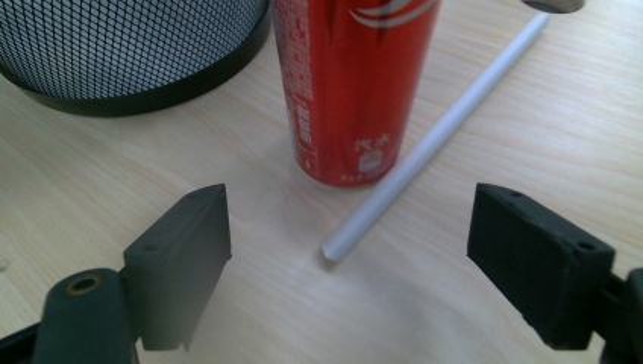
Query: Is the distance from the camera to the surface at (592,163) smaller than the distance from the camera to the red can @ (352,84)? Answer yes or no.
Result: No
Query: Depth estimate for the surface at (554,61), please.
Result: Roughly 220 mm
Query: From the camera's point of view, which is nearer: the surface at (125,194) or the surface at (384,90)?
Result: The surface at (384,90)
Query: Of the surface at (147,214) and the surface at (514,112), which has the smaller depth?
Result: The surface at (147,214)
Query: Compute the depth of the surface at (149,184) in camera coordinates.
Result: Roughly 176 mm
